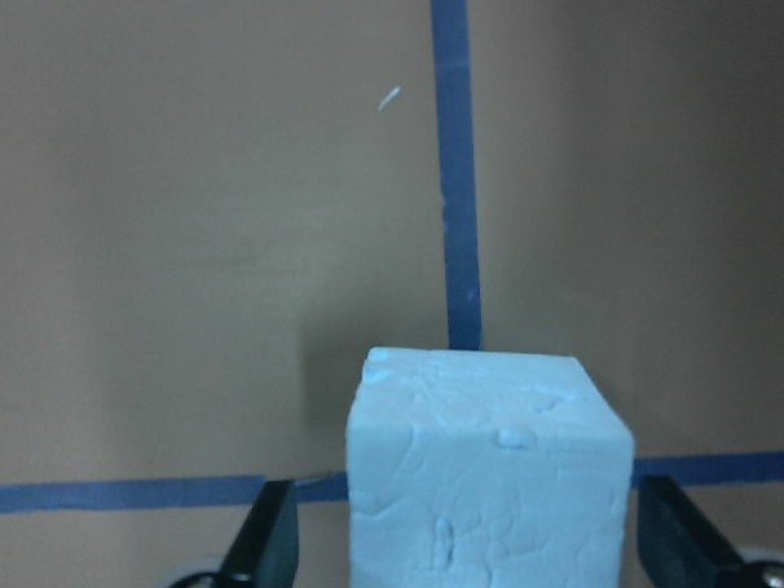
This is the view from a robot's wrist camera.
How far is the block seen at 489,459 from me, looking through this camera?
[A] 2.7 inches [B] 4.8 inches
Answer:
B
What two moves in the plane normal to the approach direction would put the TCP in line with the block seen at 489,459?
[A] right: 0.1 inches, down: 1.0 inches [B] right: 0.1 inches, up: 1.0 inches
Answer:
B
